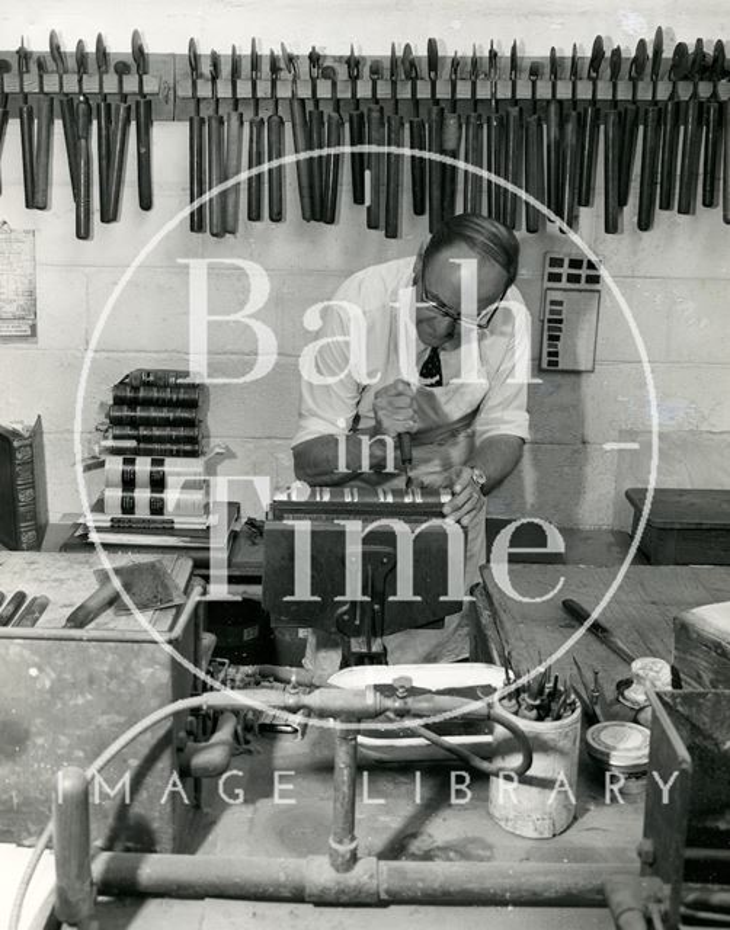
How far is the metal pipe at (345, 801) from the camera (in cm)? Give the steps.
Opposite edges: (343, 729), (343, 872)
Physical size across the view ≈ 16.7 cm
Size in the image = 872 - 729 = 143 px
Focal length ≈ 1060 px
Depth = focal length · physical size / size in the image = 1060 · 16.7 / 143 = 123.8 cm
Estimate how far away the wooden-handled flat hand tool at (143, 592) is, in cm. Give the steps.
Opposite edges: (65, 620), (183, 592)
Physical size across the view ≈ 16.3 cm
Size in the image = √((183 - 65)² + (620 - 592)²) = 121 px
Depth = focal length · physical size / size in the image = 1060 · 16.3 / 121 = 142.8 cm
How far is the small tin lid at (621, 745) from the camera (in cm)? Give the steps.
Opposite edges: (585, 745), (649, 745)
Physical size across the view ≈ 9.3 cm
Size in the image = 649 - 585 = 64 px
Depth = focal length · physical size / size in the image = 1060 · 9.3 / 64 = 154.0 cm
